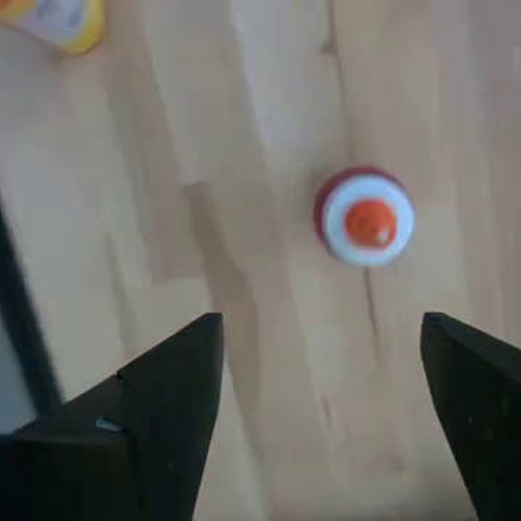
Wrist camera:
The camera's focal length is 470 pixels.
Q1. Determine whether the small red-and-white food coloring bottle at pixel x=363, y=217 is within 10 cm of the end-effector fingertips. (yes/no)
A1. yes

